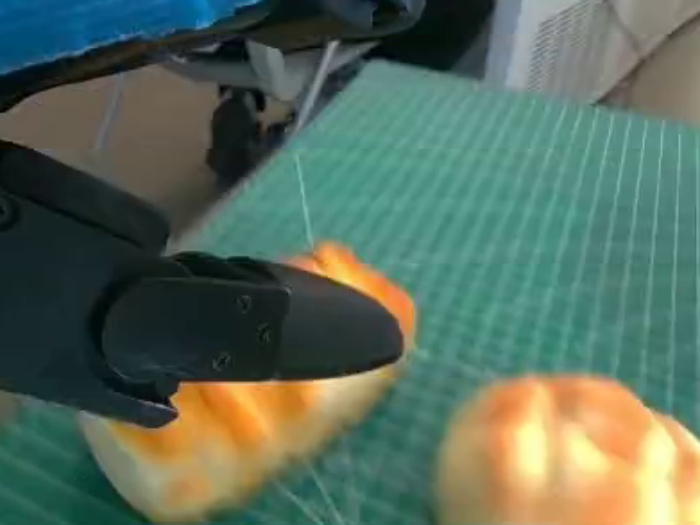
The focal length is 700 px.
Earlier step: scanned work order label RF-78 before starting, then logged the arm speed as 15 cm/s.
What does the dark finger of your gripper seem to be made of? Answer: Black plastic
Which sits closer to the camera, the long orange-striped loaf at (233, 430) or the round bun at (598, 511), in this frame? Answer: round bun
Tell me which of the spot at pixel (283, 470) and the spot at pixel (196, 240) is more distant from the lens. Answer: spot at pixel (196, 240)
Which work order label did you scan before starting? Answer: The work order label I scanned was RF-78.
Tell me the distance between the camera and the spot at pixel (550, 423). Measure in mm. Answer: 185
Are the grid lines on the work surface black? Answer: No, they're pale, almost white.
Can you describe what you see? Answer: A black gripper finger reaches over two golden-brown pieces of bread on a green mat with a pale grid, with a wheeled base and floor in the background.
